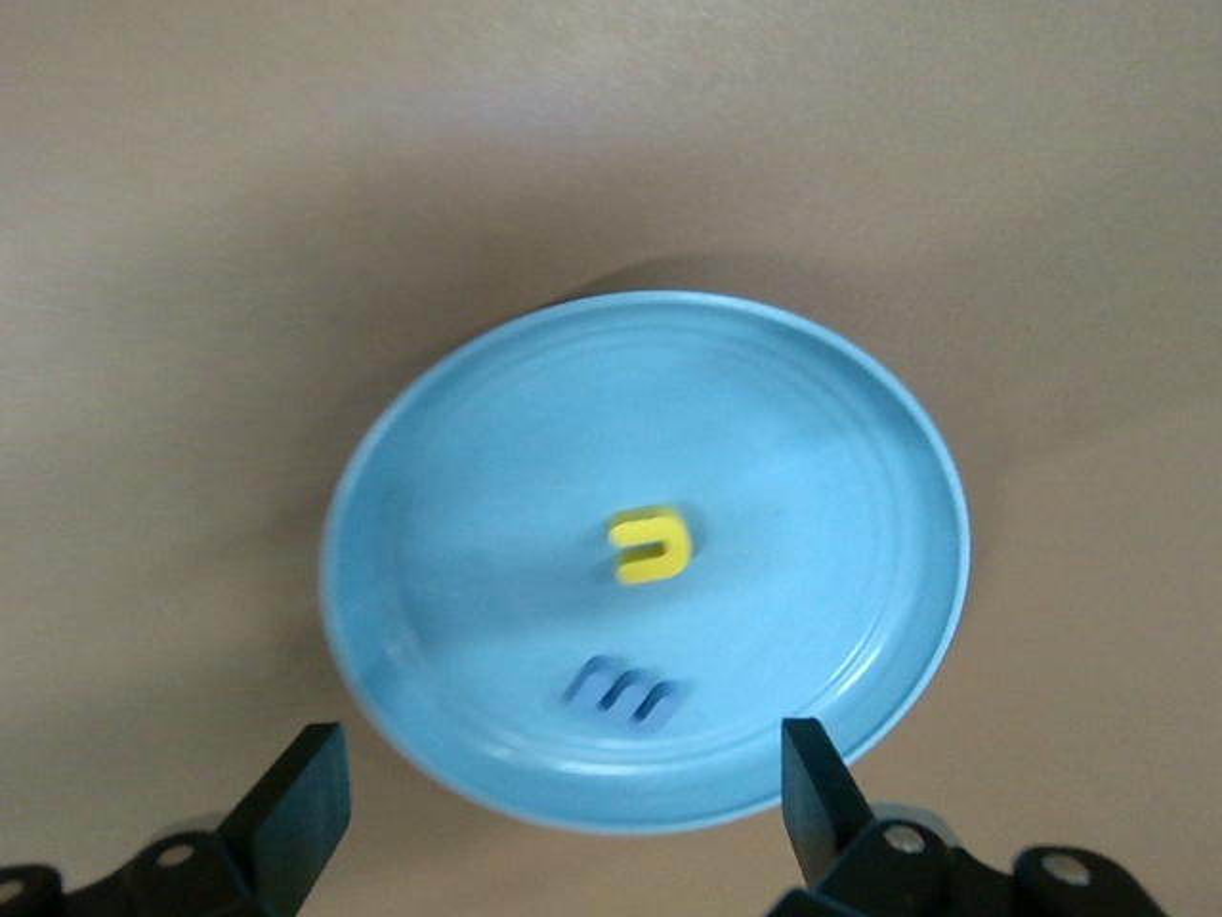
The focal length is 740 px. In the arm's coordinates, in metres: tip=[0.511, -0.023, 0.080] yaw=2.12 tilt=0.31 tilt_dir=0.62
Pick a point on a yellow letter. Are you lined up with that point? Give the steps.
Yellow letter: at (650, 545)
Spot straight below the gripper: (573, 537)
Gap right in the image ≈ 0.025 m
Gap up in the image ≈ -0.002 m
Image right, in the arm's axes = (cos(yaw), sin(yaw)) = (cos(2.12), sin(2.12)) = (-0.522, 0.853)
Image up, in the arm's axes = (-sin(yaw), cos(yaw)) = (-0.853, -0.522)
Move = gap right · image right + gap up · image up = 0.025 · (-0.522, 0.853) + (-0.002) · (-0.853, -0.522) = (-0.011, 0.022) m
Goal = tip + move = (0.511, -0.023) + (-0.011, 0.022) = (0.500, -0.001) m
Length of the move = √((-0.011)² + 0.022²) = 0.025 m
Lined up (within 0.02 m)? 0.025 ≥ 0.02, so no
